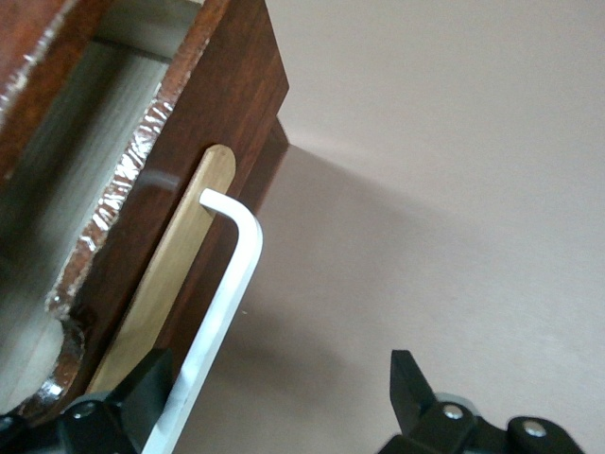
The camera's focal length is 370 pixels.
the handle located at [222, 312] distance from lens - 13.8 cm.
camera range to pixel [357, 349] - 27.6 cm.
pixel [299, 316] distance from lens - 29.0 cm.
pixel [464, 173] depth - 29.2 cm.
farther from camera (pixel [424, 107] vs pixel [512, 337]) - Pixel [424, 107].
